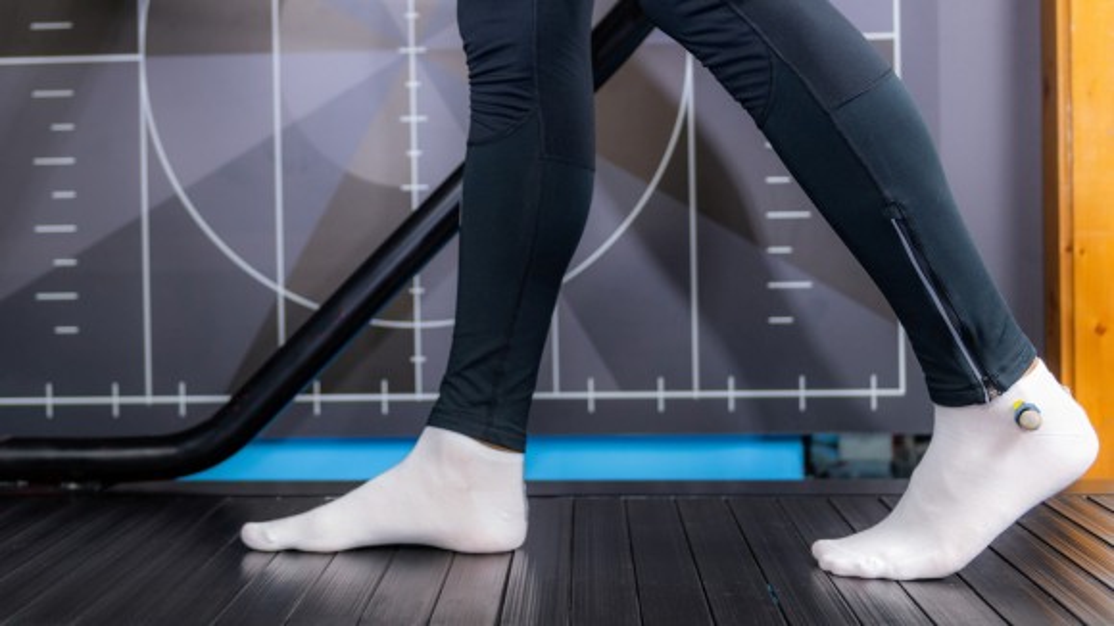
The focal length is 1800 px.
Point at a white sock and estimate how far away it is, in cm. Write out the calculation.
Position in the image: (417, 504)
Edges: (242, 538), (523, 482)
Size in the image = √((523 − 242)² + (538 − 482)²) = 287 px
Actual size ≈ 25.1 cm
Depth = focal length × actual size ÷ size in the image = 1800 × 25.1 ÷ 287 = 157.4 cm
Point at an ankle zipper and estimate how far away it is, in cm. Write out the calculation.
Position in the image: (944, 312)
Edges: (892, 217), (993, 398)
Size in the image = √((993 − 892)² + (398 − 217)²) = 207 px
Actual size ≈ 16.6 cm
Depth = focal length × actual size ÷ size in the image = 1800 × 16.6 ÷ 207 = 144.3 cm
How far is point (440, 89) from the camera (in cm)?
206.3
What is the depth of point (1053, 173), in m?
2.000
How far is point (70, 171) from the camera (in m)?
2.099
